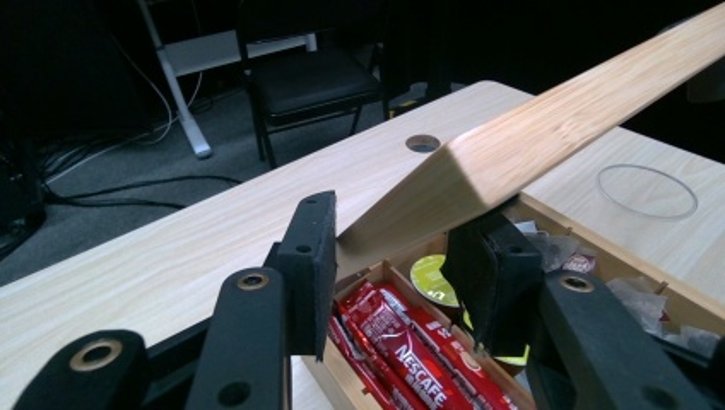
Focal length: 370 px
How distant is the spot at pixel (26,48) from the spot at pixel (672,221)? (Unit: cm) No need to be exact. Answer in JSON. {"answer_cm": 198}
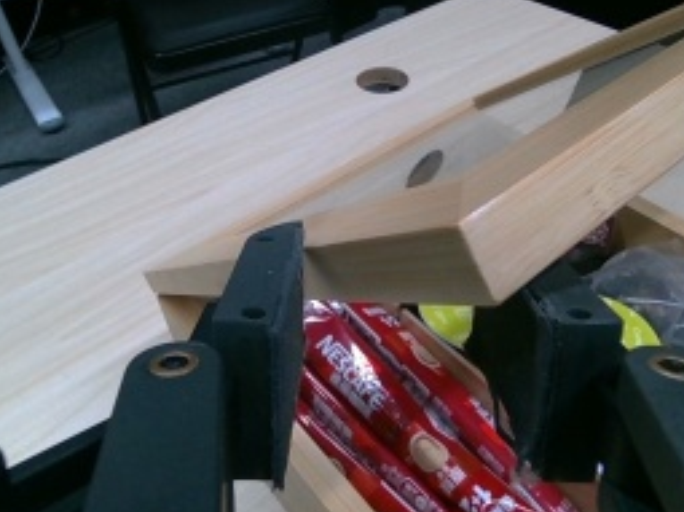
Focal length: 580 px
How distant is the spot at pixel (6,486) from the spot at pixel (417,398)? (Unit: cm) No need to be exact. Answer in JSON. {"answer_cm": 19}
